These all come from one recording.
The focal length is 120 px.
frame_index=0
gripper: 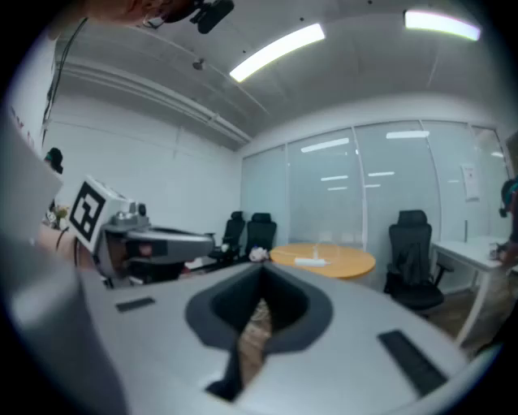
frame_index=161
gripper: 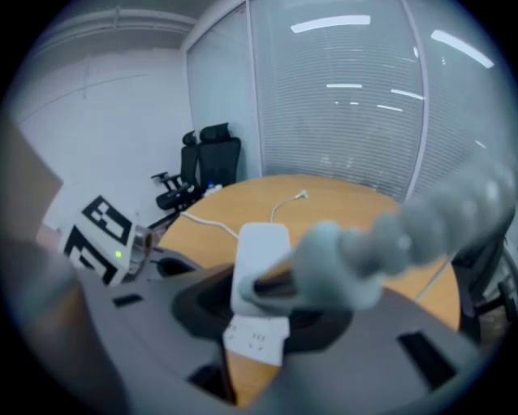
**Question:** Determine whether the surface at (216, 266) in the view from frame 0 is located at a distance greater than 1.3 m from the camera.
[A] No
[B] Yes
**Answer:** [B] Yes

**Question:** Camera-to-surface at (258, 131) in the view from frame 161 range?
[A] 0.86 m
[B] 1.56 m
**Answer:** [A] 0.86 m

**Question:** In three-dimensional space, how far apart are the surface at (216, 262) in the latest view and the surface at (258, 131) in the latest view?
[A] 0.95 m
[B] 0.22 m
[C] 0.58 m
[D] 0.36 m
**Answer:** [A] 0.95 m

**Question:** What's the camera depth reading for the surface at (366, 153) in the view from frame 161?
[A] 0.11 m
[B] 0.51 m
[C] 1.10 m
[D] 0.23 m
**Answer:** [B] 0.51 m

